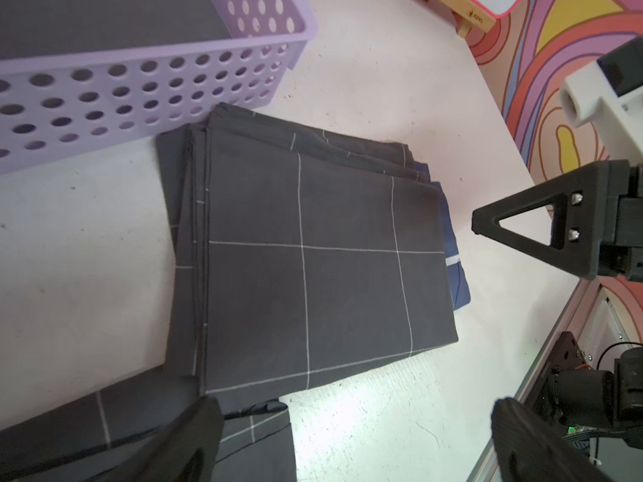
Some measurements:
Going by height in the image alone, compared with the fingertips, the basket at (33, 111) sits higher.
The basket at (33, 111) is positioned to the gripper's left.
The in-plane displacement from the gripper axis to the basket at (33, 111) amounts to 15.0 cm to the left and 8.3 cm up.
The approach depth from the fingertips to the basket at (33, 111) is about 8.6 cm.
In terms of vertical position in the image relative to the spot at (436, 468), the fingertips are further up.
